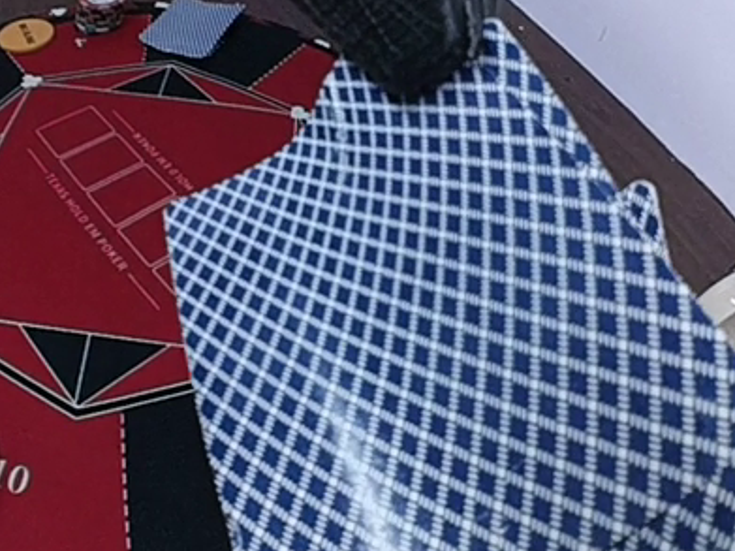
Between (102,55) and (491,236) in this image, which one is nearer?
(491,236)

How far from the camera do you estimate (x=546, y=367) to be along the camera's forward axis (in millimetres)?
69

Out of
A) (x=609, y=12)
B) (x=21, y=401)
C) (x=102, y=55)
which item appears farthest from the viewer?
(x=609, y=12)

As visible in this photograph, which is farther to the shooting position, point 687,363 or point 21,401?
point 21,401

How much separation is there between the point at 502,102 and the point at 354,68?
0.090ft

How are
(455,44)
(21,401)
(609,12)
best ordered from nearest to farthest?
(455,44) → (21,401) → (609,12)

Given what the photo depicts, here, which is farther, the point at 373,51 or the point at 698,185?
the point at 698,185

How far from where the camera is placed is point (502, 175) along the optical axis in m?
0.079

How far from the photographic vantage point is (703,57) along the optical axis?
51.1 centimetres

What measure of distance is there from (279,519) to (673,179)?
0.550 metres

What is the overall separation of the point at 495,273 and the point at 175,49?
0.462 metres

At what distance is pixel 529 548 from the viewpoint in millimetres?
62

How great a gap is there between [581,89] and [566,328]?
0.584 metres

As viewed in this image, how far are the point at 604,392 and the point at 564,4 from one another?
2.240 ft

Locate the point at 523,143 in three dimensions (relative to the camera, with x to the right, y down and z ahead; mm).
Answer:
(20, -17, 78)

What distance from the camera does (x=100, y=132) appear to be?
0.400 meters

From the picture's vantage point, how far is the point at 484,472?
0.067 m

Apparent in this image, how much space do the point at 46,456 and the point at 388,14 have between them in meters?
0.265

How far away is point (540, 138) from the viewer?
77 mm

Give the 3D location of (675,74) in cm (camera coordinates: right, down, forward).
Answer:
(29.6, -19.3, 54.3)

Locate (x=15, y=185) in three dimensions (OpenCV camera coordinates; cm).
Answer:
(-22.1, -5.4, 35.6)

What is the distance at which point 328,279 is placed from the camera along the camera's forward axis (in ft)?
0.291

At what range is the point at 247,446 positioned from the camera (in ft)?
0.266
